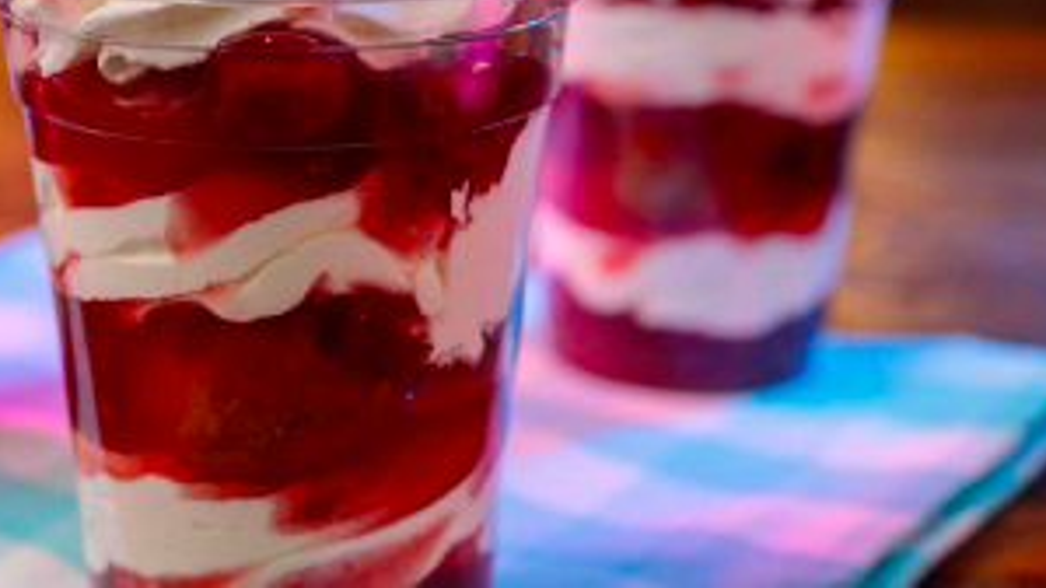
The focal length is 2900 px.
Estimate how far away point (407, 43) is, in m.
0.429
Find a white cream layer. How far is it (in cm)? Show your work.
Pixel: (306, 257)
Edge pixels: (50, 257), (523, 253)
Span in the image = sqrt((523 - 50)^2 + (257 - 253)^2) = 473 px
Actual span: about 7.1 cm
Depth = focal length * actual span / span in the image = 2900 * 7.1 / 473 = 43.5 cm
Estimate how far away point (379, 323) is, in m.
0.437
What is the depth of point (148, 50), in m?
0.430
